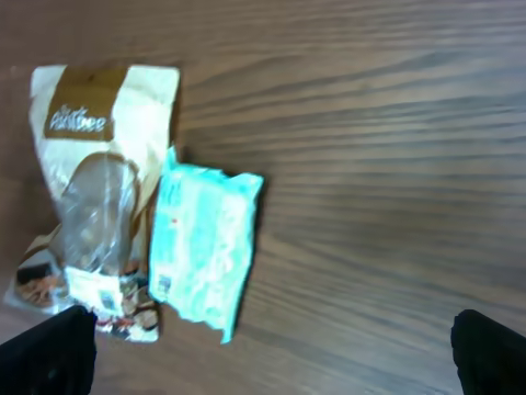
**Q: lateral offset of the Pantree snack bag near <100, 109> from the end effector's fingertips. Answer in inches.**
Left 5.5in

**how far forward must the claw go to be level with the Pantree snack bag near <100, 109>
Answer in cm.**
About 19.8cm

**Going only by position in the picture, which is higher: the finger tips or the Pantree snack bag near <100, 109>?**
The Pantree snack bag near <100, 109>

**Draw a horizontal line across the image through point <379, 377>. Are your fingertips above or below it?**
Above

